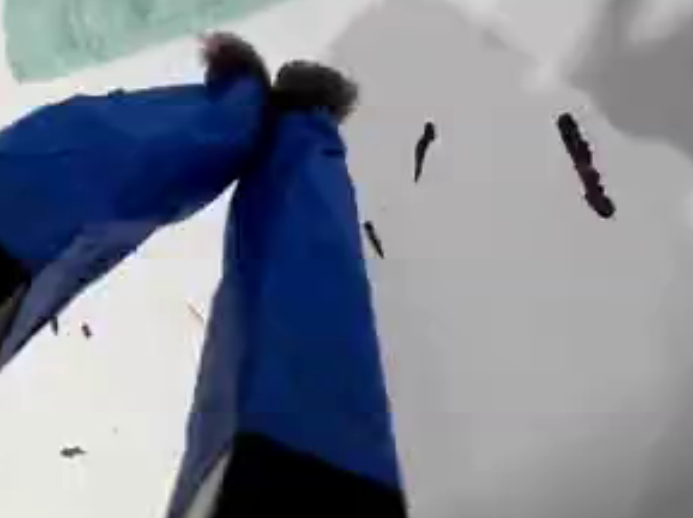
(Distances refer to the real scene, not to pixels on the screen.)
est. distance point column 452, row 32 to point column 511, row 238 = 0.031 m.
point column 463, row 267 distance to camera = 0.176 m.
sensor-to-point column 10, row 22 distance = 0.214 m.
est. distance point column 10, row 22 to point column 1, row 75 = 0.011 m.
